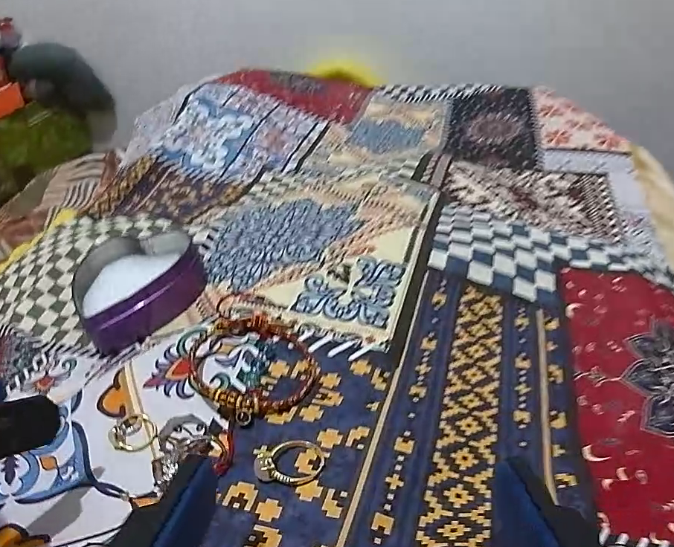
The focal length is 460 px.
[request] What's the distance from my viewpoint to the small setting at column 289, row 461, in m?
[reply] 0.160
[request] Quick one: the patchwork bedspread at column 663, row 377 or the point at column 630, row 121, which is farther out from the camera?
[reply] point at column 630, row 121
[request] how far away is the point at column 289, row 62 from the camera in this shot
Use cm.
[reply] 140.1
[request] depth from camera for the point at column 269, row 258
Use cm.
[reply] 32.8
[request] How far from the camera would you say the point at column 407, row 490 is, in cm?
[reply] 14.9
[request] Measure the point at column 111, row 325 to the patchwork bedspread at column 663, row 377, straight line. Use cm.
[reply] 33.1
